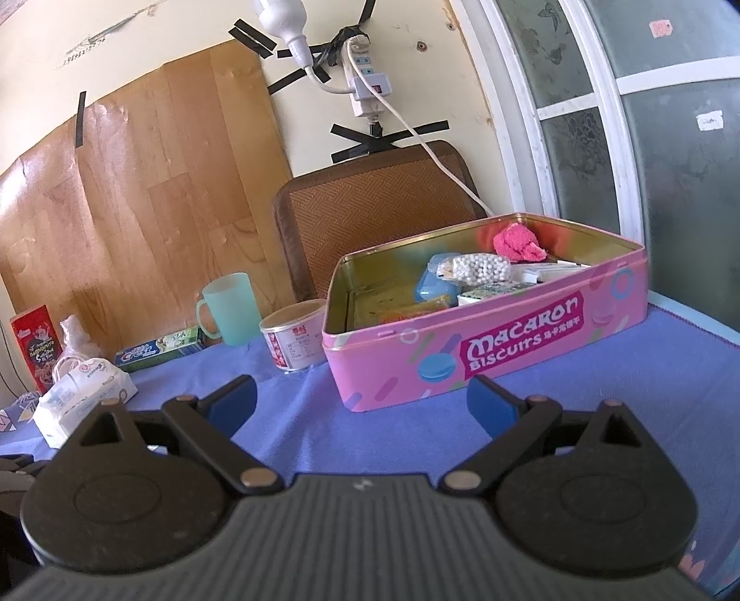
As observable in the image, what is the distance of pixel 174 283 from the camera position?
55.5 centimetres

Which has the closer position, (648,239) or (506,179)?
(648,239)

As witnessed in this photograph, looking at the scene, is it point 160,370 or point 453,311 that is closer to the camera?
point 453,311

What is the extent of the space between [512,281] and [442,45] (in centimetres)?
51.1

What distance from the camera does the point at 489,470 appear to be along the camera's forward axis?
59 millimetres

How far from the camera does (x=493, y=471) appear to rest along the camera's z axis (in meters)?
0.058

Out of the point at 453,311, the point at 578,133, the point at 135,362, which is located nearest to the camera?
the point at 453,311

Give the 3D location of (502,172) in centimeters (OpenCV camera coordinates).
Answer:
(27.6, -24.1, 60.1)

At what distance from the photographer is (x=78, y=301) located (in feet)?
1.726

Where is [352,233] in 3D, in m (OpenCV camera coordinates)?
(-0.014, -0.100, 0.552)

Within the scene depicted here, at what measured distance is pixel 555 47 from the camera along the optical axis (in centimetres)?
37.2

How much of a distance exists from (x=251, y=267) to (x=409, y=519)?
56.8cm

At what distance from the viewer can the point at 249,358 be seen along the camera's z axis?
41.3 cm

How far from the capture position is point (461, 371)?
23.7cm

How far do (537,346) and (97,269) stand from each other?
0.708m

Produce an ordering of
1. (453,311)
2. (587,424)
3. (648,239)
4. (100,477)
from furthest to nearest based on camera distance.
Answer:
(648,239) → (453,311) → (587,424) → (100,477)

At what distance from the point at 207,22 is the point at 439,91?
46.1cm

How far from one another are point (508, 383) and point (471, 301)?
0.080 meters

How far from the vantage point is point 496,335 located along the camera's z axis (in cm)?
22.8

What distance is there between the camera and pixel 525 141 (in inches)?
21.58

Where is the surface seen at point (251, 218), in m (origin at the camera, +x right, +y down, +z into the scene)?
(-0.185, -0.130, 0.551)

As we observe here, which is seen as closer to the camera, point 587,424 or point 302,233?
point 587,424

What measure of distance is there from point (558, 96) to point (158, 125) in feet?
2.230
